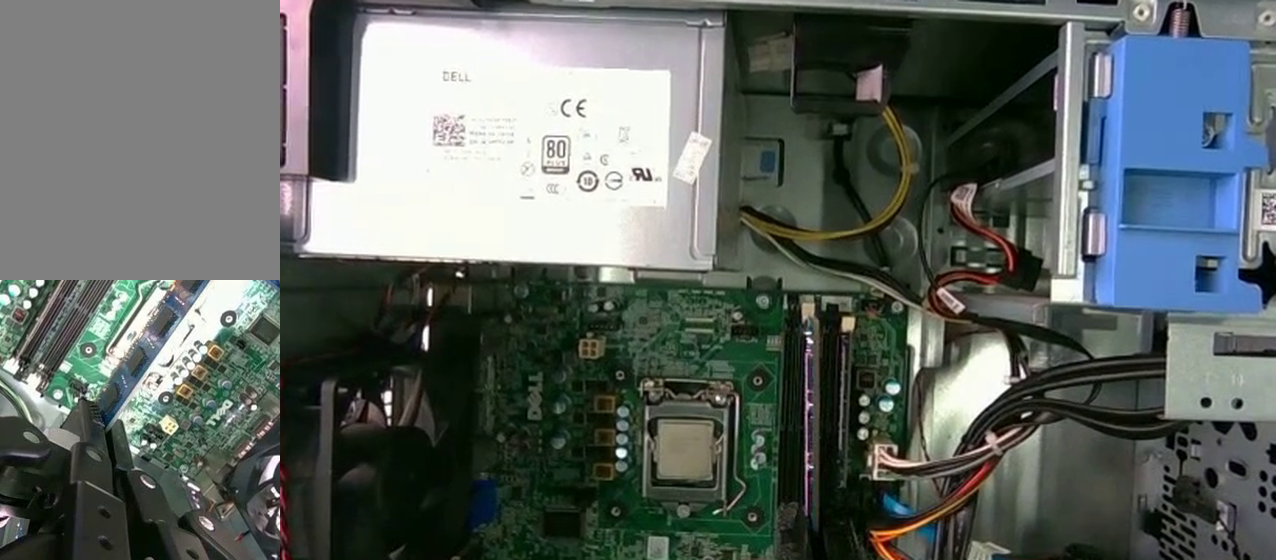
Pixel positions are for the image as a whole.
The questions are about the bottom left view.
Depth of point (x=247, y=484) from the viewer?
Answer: 31.1 centimeters
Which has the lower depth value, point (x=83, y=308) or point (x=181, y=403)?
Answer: point (x=83, y=308)
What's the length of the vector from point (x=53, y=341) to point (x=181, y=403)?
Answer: 11.6 centimeters
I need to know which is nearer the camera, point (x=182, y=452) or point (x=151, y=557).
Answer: point (x=151, y=557)
